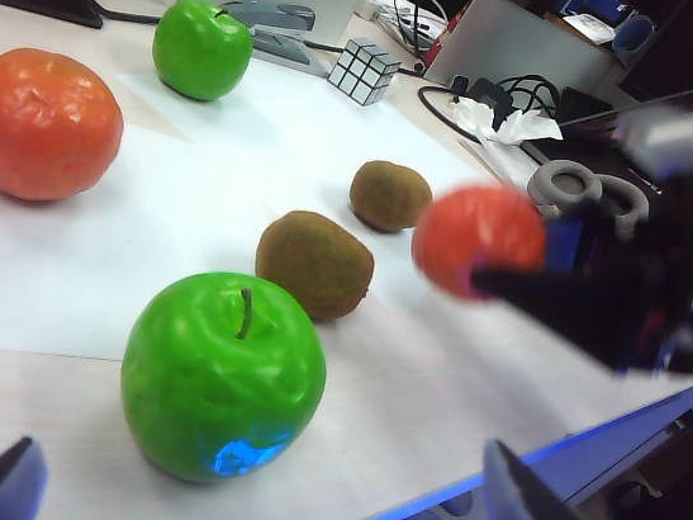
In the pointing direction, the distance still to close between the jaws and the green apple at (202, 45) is 40.3 cm.
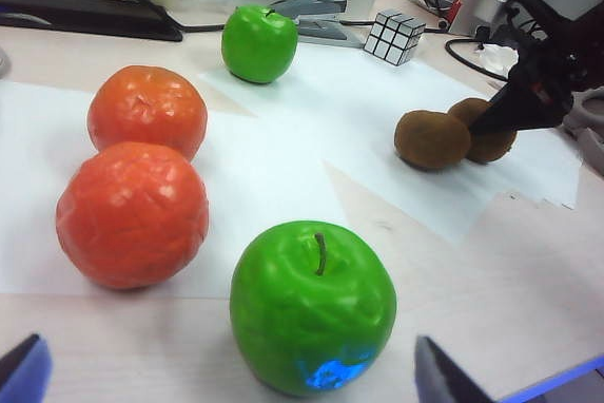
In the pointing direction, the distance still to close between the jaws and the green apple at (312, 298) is 8.6 cm.
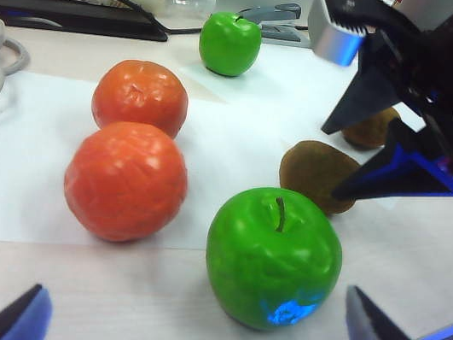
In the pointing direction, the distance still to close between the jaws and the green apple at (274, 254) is 8.4 cm.
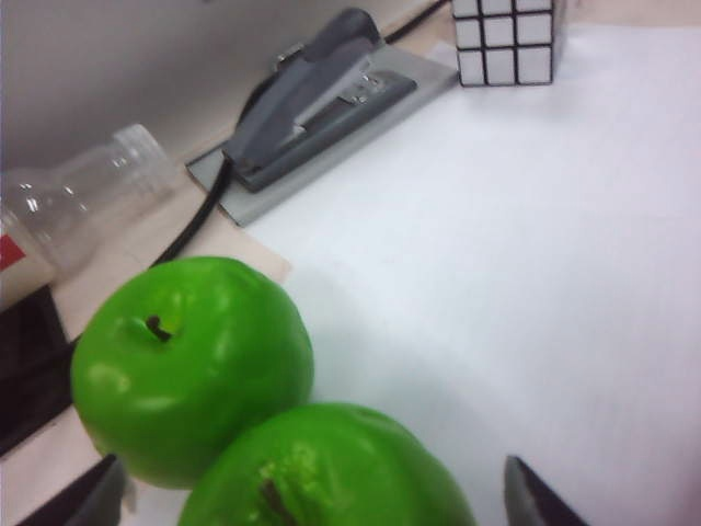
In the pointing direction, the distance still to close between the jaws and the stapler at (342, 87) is 26.3 cm.
